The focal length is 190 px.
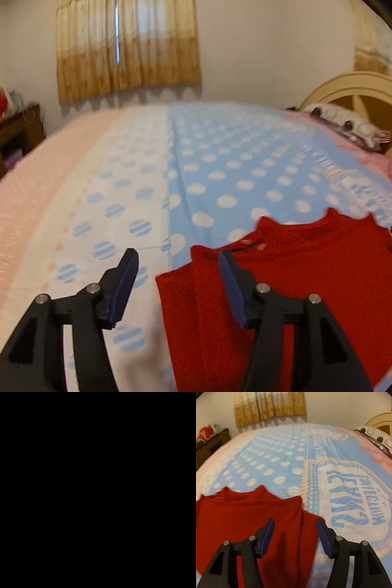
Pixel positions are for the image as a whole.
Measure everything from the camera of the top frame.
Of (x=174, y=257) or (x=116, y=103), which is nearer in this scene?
(x=174, y=257)

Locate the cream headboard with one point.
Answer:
[369,88]

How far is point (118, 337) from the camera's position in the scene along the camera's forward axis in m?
0.126

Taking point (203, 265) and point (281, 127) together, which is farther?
point (281, 127)

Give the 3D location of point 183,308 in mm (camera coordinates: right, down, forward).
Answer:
(-8, 93, 133)

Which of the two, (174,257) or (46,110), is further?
(46,110)

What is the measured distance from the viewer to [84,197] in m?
0.288

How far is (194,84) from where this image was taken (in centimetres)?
169.4

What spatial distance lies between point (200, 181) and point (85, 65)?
6.327 ft

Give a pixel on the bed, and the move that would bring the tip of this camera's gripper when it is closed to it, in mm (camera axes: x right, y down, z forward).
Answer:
[212,169], offset (48, -96, 243)

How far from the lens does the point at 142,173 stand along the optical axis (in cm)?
34.8

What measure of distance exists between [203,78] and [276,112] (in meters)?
1.090

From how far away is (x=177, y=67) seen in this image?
1506mm

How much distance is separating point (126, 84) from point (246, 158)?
1.680 m

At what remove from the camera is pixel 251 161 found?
0.404 metres

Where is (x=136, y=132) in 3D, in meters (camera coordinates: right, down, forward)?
(-0.186, -0.203, 0.541)

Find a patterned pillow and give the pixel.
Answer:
[345,123]

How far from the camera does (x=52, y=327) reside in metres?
0.040

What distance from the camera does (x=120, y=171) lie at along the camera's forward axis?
36.0 cm

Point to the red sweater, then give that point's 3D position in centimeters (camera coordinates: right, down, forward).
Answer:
(318, 272), at (14.6, 8.4, 16.7)

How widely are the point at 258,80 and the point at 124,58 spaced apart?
1427 mm
